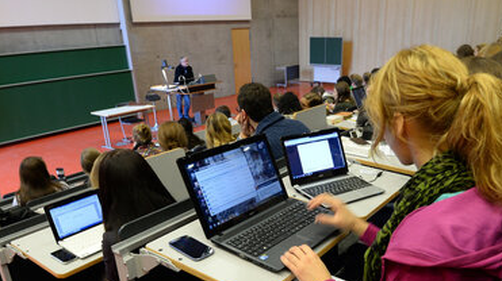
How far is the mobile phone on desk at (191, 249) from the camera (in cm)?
141.1
